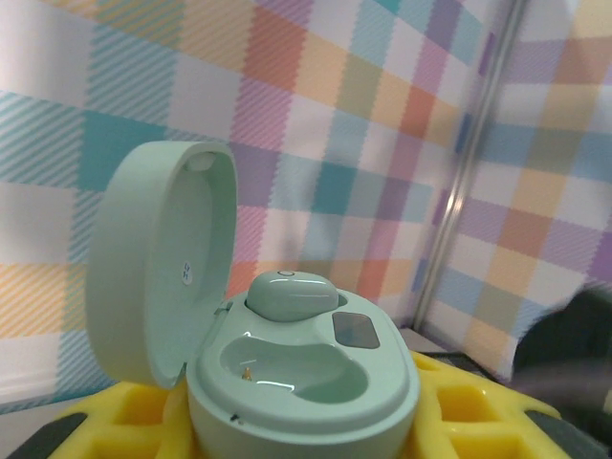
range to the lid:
1.8 inches
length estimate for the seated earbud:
0.8 inches
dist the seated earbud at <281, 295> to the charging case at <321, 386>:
0.9 inches
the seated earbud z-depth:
3.2 inches
